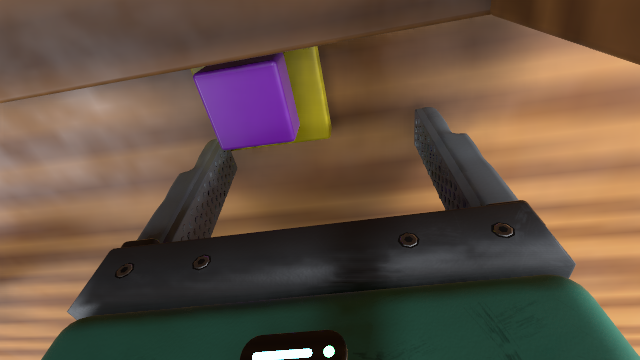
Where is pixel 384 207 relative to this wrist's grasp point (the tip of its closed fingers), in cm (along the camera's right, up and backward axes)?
(4.1, -3.8, -3.3)

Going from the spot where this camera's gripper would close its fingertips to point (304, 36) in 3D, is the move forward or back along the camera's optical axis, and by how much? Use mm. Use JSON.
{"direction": "back", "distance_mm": 57}

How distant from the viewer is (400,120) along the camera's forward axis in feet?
0.535

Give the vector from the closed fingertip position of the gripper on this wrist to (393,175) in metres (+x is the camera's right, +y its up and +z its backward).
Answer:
(0.043, -0.018, -0.019)

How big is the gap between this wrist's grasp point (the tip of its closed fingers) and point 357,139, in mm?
22

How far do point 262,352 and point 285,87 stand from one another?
10.0 cm

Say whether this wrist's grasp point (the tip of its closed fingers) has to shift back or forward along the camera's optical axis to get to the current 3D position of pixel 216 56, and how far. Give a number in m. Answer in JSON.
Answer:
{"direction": "back", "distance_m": 0.051}

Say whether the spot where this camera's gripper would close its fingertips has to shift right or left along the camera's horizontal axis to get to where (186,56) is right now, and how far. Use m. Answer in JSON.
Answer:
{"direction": "left", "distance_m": 0.049}

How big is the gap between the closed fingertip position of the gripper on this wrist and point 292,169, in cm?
3.2

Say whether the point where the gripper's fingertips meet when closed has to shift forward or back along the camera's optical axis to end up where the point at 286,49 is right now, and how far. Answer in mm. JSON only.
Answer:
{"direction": "back", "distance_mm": 54}

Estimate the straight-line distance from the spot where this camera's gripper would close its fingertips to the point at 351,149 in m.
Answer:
0.021

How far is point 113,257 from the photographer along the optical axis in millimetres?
84

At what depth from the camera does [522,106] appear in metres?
0.154

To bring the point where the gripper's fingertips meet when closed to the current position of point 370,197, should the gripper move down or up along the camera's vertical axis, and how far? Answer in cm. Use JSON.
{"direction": "down", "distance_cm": 3.2}

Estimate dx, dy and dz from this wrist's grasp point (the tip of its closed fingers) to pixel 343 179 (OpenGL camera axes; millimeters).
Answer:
(14, -21, -24)

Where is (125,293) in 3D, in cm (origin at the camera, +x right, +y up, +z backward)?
(-4.6, -2.7, -7.3)

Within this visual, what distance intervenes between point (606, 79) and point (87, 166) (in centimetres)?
28.8

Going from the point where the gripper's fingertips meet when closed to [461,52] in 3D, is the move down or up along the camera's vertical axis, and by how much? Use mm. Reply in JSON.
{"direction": "up", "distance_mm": 38}

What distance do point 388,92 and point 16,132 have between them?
0.721 feet

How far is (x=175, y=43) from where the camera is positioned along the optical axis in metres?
0.111
